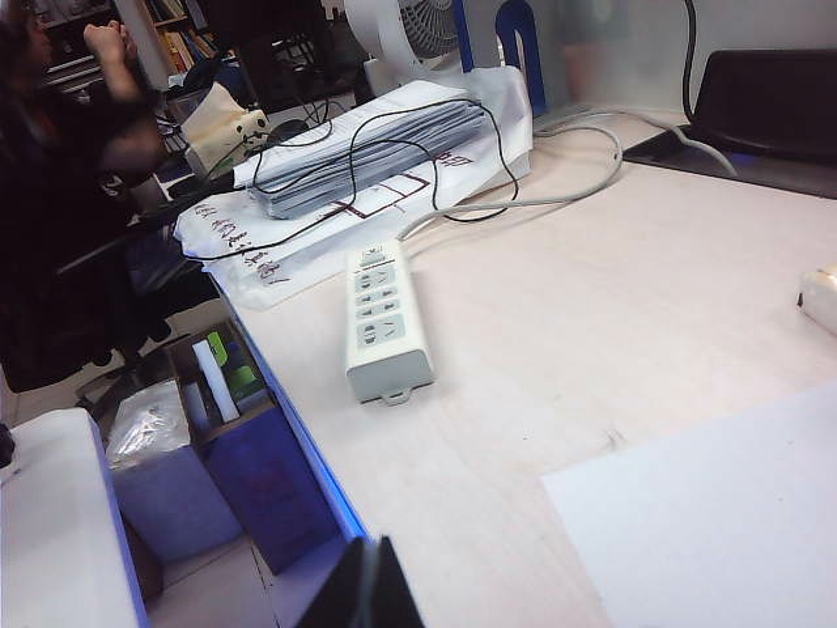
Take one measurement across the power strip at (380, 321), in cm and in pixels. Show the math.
True size ≈ 5.4 cm
Edge pixels: (347, 330), (419, 311)
Apparent size = sqrt((419 - 347)^2 + (330 - 311)^2) = 74 px
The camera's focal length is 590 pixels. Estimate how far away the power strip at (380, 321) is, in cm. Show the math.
Distance from the camera = focal length * true size / apparent size = 590 * 5.4 / 74 = 43.1 cm
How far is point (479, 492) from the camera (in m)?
0.317
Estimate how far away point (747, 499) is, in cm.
27.3
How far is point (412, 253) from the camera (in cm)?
60.9
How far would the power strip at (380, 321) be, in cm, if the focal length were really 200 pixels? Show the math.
Distance from the camera = focal length * true size / apparent size = 200 * 5.4 / 74 = 14.6 cm
